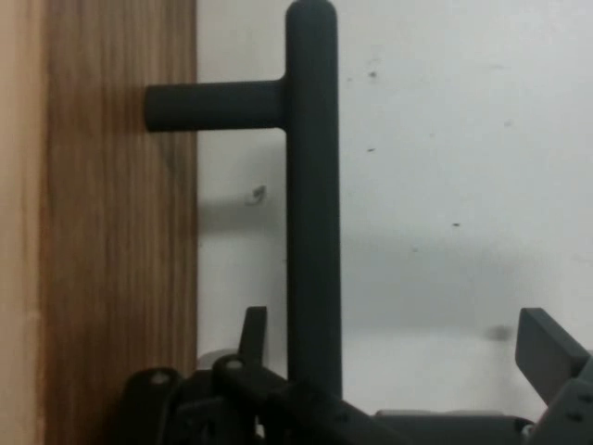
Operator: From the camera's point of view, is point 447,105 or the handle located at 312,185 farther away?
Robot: point 447,105
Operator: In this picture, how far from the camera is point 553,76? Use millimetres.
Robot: 223 millimetres
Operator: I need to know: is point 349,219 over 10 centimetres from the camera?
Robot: yes
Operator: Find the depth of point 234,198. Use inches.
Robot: 9.3 inches
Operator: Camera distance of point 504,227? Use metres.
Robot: 0.222 metres
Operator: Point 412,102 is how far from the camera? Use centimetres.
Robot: 23.1 centimetres
